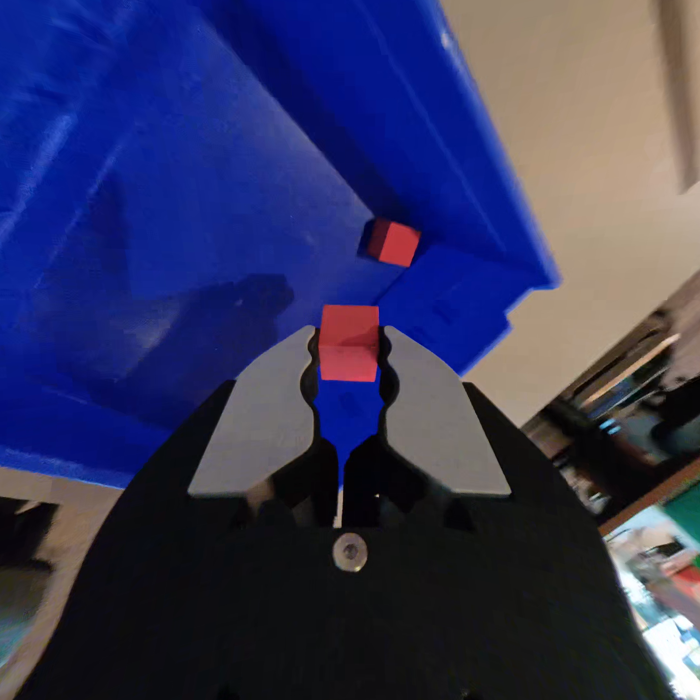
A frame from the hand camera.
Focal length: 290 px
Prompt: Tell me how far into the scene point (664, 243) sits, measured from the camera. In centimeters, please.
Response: The depth is 31.6 centimeters.

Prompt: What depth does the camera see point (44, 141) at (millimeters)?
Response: Approximately 108 millimeters.

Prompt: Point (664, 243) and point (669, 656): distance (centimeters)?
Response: About 588.2 centimeters apart.

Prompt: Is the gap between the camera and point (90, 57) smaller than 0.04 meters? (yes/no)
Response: no

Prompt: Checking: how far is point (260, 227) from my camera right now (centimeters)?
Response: The camera is 19.2 centimeters from point (260, 227).

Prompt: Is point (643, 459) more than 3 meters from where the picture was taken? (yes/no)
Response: no

